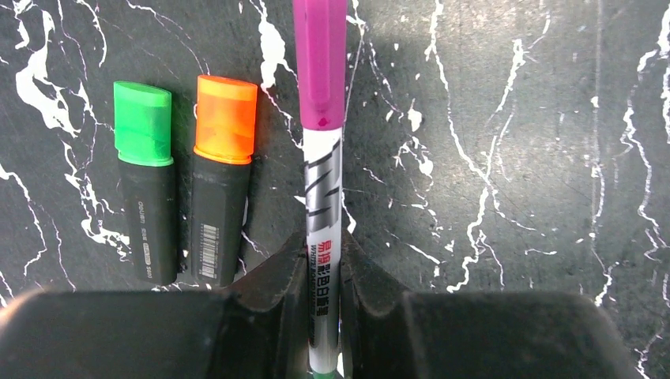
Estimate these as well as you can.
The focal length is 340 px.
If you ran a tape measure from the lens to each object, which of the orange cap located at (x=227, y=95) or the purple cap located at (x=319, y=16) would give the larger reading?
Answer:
the orange cap
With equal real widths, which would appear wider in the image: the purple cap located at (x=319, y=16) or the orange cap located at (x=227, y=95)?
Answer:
the purple cap
